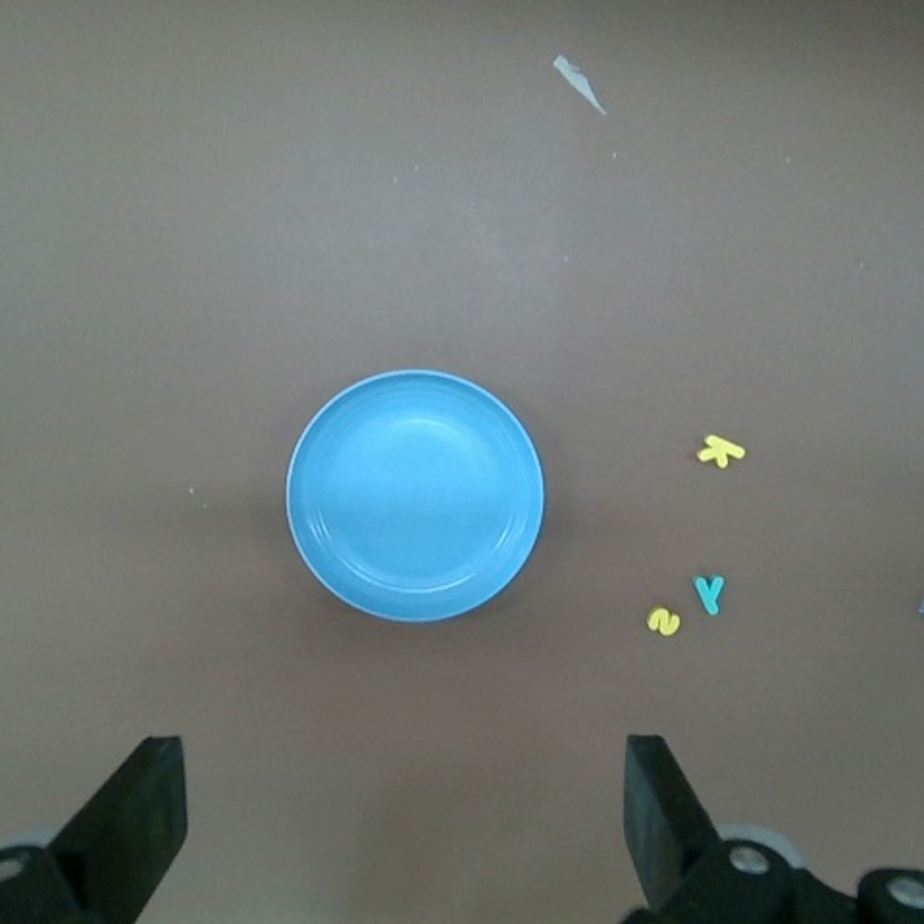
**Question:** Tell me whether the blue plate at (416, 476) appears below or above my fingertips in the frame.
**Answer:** Above.

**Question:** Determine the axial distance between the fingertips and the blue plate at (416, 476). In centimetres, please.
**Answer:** 43.3 centimetres.

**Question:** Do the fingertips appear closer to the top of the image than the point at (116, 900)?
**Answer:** Yes.

